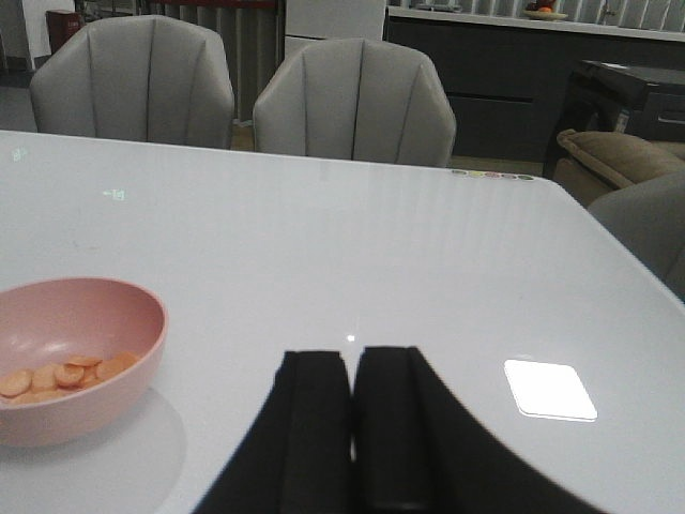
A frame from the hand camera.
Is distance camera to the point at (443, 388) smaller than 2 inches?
No
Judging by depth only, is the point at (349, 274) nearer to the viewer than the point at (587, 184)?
Yes
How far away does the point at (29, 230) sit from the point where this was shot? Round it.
22 inches
